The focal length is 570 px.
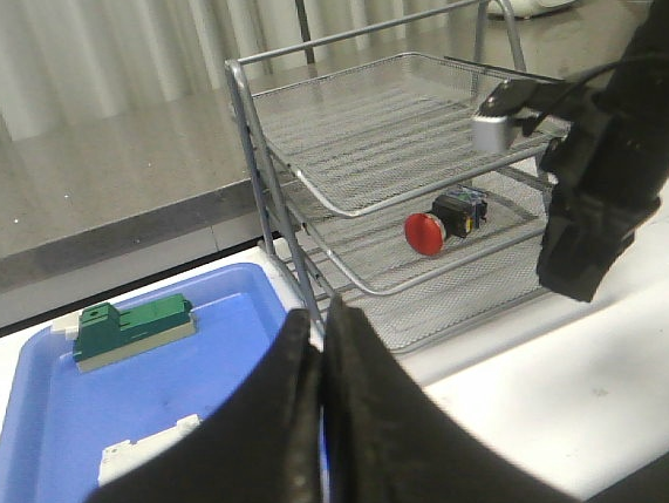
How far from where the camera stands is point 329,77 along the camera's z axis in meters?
0.739

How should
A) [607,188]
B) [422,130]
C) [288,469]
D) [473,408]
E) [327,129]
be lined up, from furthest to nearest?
[327,129], [422,130], [473,408], [607,188], [288,469]

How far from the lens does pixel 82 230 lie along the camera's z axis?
68.0 cm

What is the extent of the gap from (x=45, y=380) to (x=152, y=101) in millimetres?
833

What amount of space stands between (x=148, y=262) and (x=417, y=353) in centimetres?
38.4

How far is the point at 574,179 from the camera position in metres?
0.349

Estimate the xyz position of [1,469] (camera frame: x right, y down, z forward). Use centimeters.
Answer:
(-25.6, 16.7, 45.2)

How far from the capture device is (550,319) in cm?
53.0

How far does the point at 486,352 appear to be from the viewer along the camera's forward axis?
50.9cm

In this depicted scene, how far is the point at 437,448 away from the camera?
2.79 inches

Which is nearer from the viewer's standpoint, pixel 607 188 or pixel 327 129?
pixel 607 188

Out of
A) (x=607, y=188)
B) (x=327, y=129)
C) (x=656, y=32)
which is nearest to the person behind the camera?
(x=656, y=32)

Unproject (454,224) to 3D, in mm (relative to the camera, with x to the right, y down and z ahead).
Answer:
(101, -23, 486)

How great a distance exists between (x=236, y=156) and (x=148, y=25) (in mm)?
552

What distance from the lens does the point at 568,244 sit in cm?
37.9

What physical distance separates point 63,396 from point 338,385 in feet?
1.800

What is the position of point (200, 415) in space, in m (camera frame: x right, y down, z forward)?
(-0.113, 0.139, 0.498)

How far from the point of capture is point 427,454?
0.229 feet

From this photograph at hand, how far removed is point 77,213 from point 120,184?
0.297ft

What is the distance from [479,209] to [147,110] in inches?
36.51

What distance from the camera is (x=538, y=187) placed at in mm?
607

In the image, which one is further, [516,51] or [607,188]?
[516,51]

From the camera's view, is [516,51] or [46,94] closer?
[516,51]
